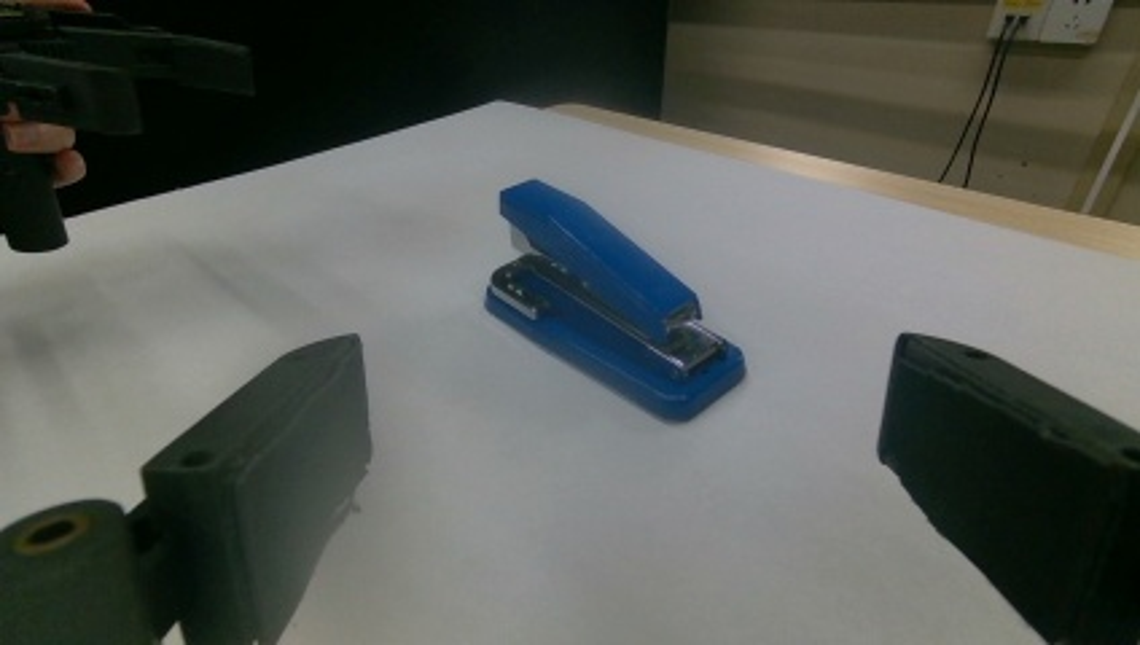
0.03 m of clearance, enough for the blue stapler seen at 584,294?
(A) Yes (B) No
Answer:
B
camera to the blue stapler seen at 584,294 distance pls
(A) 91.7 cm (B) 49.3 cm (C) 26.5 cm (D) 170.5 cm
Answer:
C
